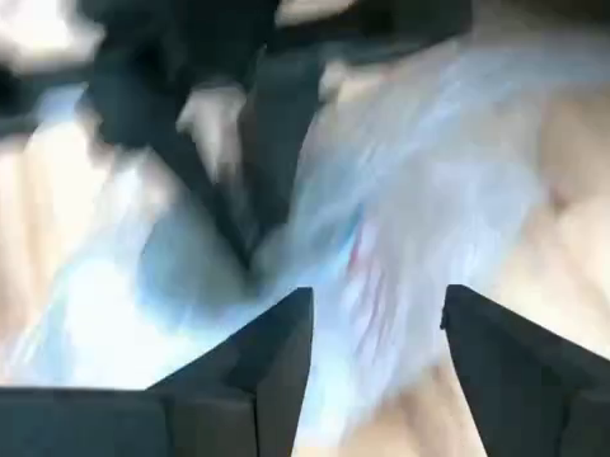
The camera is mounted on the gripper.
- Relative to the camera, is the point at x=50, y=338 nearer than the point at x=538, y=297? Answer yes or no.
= no
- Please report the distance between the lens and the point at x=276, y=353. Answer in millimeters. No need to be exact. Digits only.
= 68
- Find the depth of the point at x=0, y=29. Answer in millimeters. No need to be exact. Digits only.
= 334
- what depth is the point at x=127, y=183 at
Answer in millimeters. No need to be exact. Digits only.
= 281
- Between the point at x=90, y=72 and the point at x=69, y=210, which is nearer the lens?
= point at x=90, y=72
